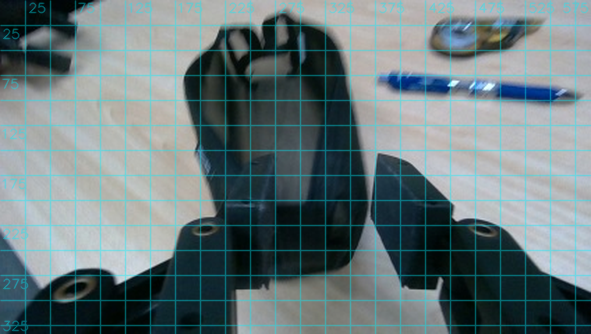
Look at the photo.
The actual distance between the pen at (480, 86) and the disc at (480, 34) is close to 2.9 inches.
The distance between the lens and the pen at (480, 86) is 9.5 inches.
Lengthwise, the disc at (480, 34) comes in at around 3.2 inches.
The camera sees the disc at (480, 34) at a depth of 10.9 inches.
